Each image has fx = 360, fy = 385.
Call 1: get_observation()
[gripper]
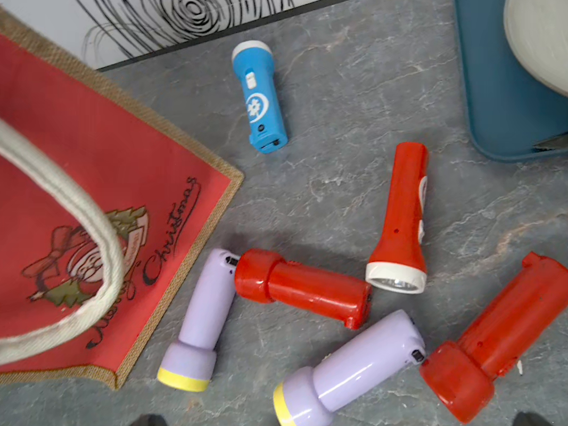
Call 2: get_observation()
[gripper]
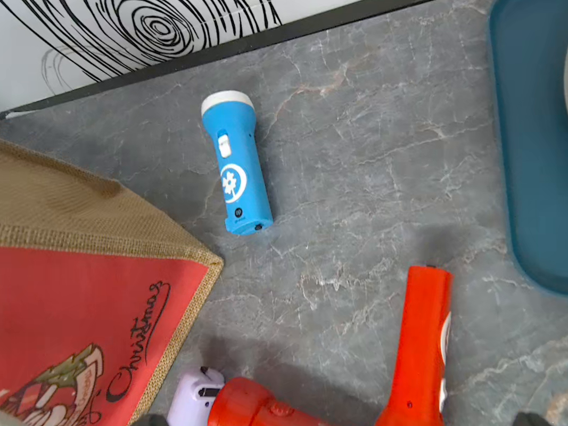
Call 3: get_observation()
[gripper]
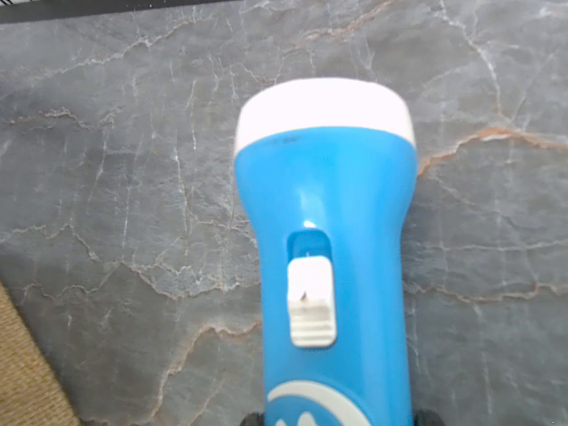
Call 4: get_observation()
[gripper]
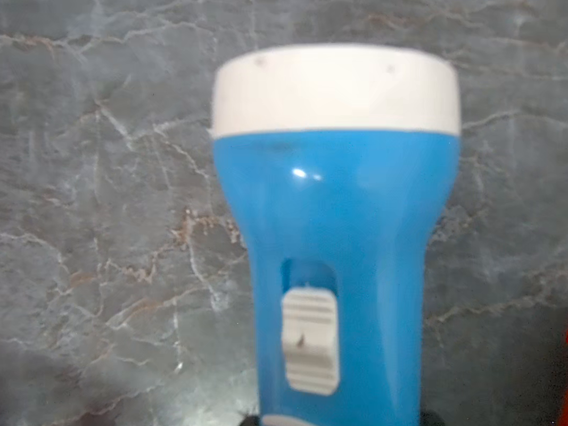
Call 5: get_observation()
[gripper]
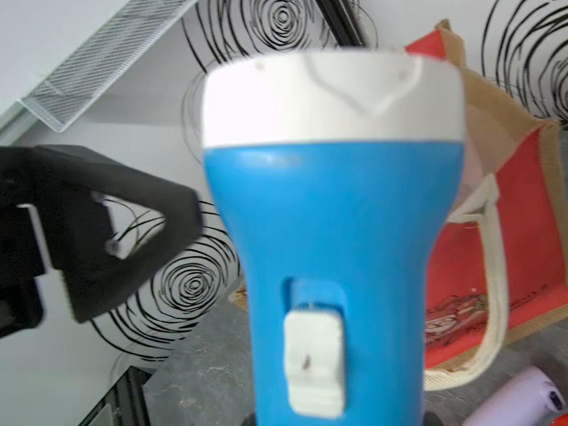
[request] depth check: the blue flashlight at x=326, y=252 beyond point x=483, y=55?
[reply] no
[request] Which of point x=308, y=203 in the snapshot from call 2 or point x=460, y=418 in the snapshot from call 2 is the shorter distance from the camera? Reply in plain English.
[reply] Point x=460, y=418 in the snapshot from call 2, by the look of it.
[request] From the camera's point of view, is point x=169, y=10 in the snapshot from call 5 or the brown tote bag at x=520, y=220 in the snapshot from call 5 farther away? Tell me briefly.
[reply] It's point x=169, y=10 in the snapshot from call 5.
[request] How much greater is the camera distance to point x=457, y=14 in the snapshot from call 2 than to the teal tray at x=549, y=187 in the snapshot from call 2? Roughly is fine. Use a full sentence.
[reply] Point x=457, y=14 in the snapshot from call 2 is 3 inches farther back.
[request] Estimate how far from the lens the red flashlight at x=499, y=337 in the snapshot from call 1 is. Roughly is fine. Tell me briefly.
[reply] It's roughly 9 inches from the lens.
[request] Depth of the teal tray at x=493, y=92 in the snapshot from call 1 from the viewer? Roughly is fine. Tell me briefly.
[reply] Around 12 inches.
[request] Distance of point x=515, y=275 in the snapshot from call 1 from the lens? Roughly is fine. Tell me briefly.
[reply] Roughly 10 inches.
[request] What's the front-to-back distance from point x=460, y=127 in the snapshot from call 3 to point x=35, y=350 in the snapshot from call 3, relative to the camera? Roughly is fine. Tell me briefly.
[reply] The gap is 2 inches.
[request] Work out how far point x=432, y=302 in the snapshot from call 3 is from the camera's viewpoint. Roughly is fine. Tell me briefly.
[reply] Roughly 4 inches from the viewpoint.
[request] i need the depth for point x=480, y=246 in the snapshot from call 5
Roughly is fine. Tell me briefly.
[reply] That's 8 inches.
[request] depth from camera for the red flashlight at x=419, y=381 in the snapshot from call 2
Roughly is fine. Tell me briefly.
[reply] It's roughly 8 inches from the lens.
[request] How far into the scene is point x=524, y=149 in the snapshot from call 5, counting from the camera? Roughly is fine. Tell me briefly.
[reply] Somewhere near 7 inches.
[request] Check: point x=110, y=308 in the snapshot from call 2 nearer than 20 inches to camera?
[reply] yes
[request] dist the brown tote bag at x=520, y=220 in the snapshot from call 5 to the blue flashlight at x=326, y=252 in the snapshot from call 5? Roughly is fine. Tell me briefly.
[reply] I get 9 inches.
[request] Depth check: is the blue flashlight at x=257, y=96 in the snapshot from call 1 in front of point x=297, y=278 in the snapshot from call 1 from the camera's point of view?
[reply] no
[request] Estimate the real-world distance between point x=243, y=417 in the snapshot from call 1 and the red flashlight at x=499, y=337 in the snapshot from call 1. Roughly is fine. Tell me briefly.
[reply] 9 inches or so.
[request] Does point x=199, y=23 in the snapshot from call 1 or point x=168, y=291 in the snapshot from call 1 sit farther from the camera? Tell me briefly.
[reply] That's point x=199, y=23 in the snapshot from call 1.
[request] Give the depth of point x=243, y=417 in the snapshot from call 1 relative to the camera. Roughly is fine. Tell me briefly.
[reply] 13 inches or so.
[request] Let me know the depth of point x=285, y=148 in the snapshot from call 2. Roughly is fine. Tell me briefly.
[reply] 13 inches from the camera.
